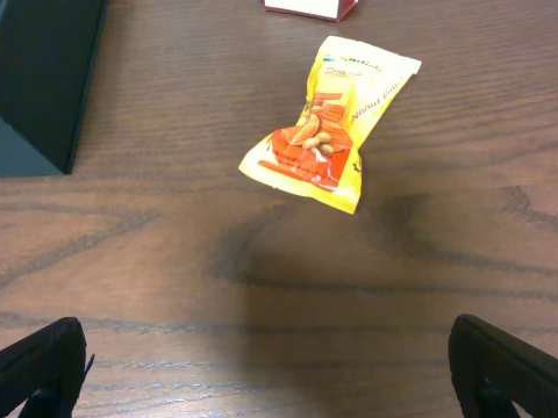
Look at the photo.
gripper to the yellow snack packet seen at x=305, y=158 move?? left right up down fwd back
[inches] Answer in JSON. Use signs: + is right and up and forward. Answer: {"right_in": 0.9, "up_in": 0.5, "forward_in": 4.6}
